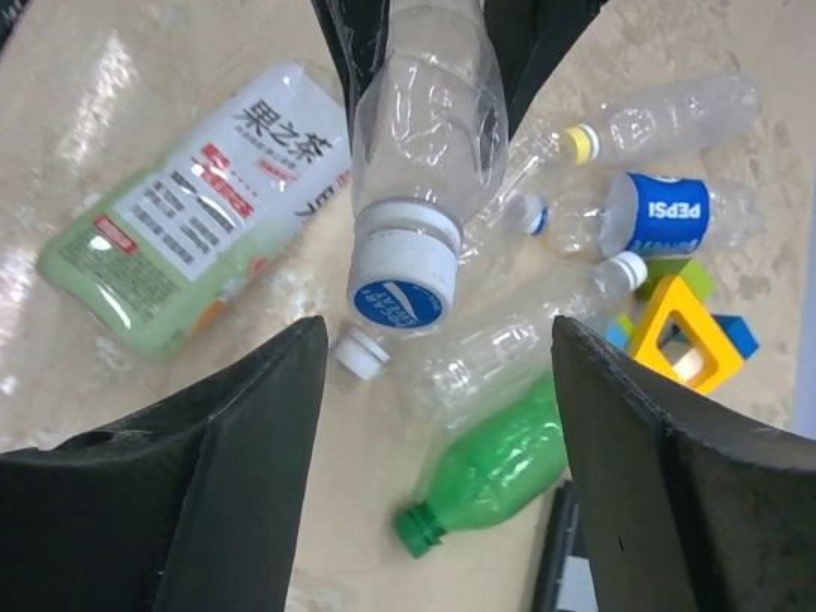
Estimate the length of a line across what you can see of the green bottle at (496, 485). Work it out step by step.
Physical size ≈ 5.8 cm
Endpoints: (461, 437), (516, 512)
Apparent size = √((516 − 461)² + (512 − 437)²) = 93 px
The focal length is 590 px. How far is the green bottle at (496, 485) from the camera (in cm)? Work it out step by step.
Distance from the camera = focal length × physical size ÷ apparent size = 590 × 5.8 ÷ 93 = 36.8 cm
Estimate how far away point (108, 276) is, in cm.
27.2
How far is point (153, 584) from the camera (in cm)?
6.8
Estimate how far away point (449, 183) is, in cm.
17.3
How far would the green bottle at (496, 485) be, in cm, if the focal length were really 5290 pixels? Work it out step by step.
Distance from the camera = focal length × physical size ÷ apparent size = 5290 × 5.8 ÷ 93 = 329.9 cm
